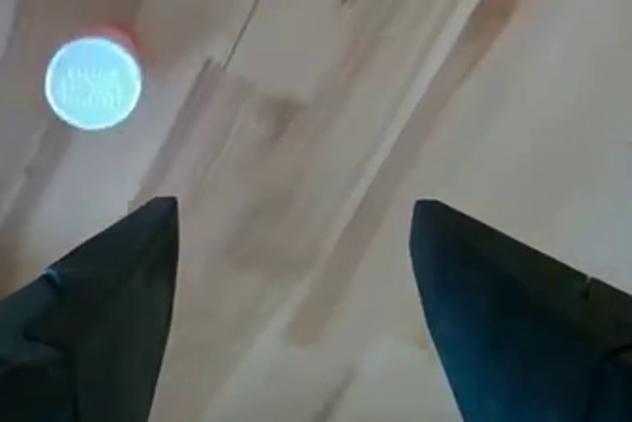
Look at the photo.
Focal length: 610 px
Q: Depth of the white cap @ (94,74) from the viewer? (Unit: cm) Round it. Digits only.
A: 17
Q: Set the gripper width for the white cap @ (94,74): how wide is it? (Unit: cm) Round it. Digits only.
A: 3
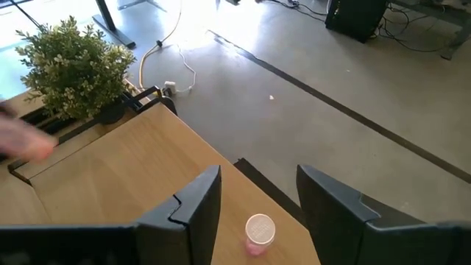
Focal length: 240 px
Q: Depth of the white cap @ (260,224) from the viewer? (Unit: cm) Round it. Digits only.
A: 21
